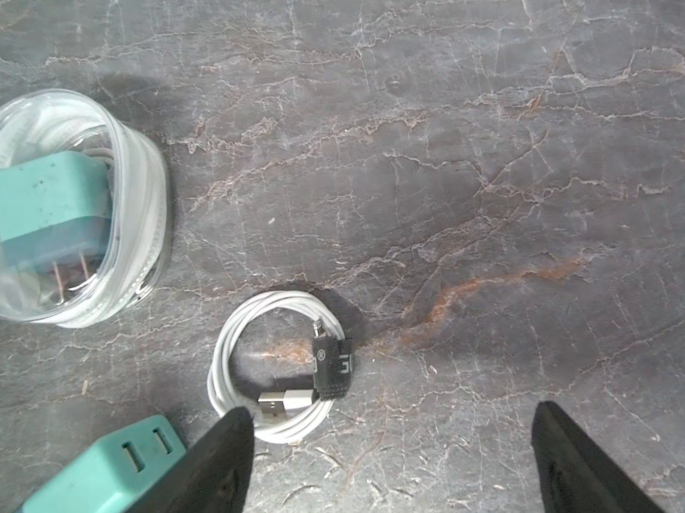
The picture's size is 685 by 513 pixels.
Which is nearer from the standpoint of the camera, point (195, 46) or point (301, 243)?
point (301, 243)

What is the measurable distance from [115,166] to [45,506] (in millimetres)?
127

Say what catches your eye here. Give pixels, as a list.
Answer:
- coiled white cable (273, 367)

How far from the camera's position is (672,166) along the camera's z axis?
15.8cm

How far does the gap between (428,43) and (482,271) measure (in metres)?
0.129

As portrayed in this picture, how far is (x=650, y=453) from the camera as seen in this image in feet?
0.471

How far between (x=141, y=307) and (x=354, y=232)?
4.67 inches

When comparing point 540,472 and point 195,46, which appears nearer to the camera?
point 540,472

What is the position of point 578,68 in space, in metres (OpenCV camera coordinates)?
(0.135, -0.101, 0.174)

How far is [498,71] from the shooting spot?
181 mm

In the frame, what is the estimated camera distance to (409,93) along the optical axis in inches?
7.42

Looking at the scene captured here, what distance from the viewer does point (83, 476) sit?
0.480 feet

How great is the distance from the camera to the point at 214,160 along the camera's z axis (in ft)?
0.666

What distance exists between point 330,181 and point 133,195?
0.094m

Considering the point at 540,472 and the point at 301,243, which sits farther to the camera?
the point at 301,243

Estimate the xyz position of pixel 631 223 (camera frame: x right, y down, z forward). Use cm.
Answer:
(15.1, -1.6, 15.8)

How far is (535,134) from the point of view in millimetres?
173

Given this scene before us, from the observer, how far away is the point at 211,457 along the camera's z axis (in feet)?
0.276
